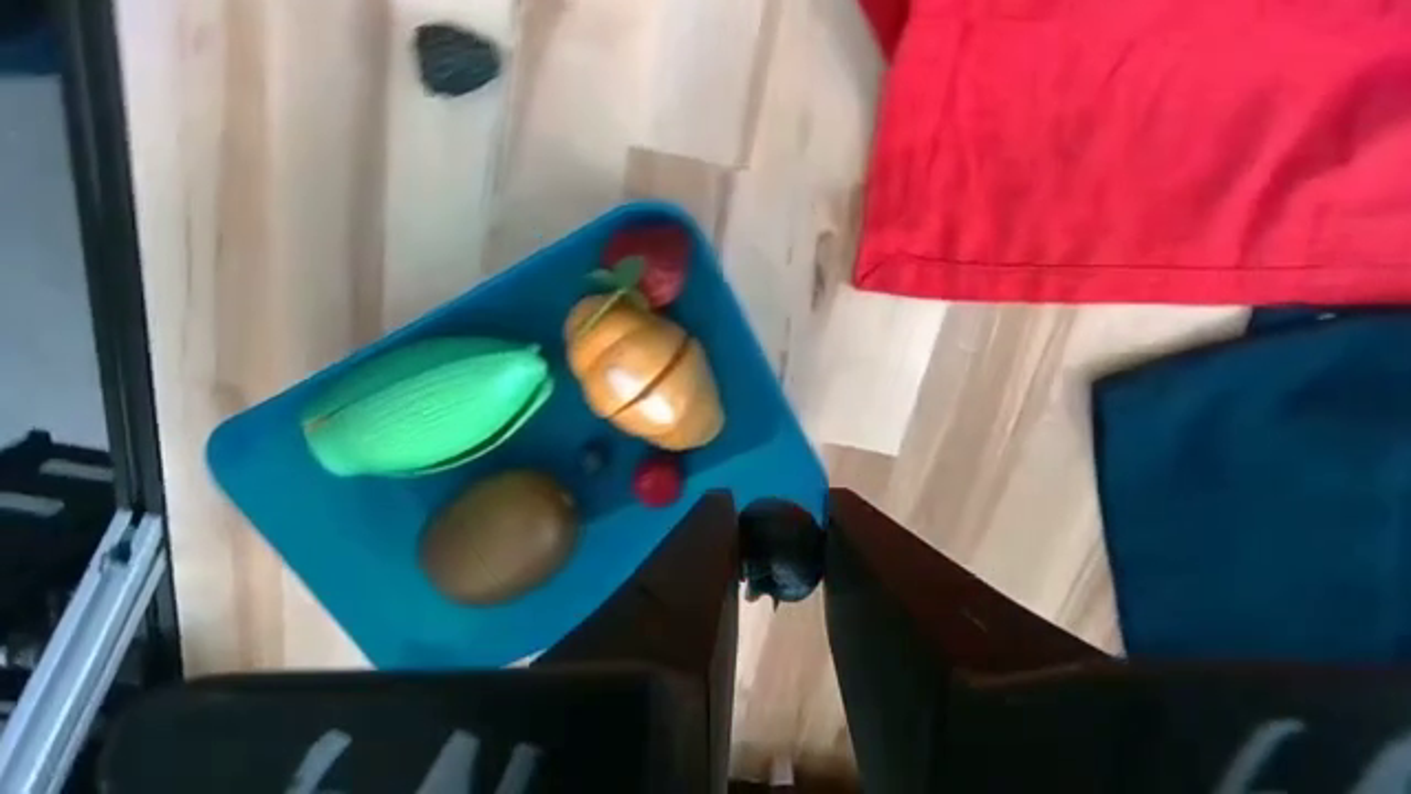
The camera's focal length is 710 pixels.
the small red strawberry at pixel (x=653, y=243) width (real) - 2.8 cm
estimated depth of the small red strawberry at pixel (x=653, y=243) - 25.0 cm
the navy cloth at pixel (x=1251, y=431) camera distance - 29.5 cm
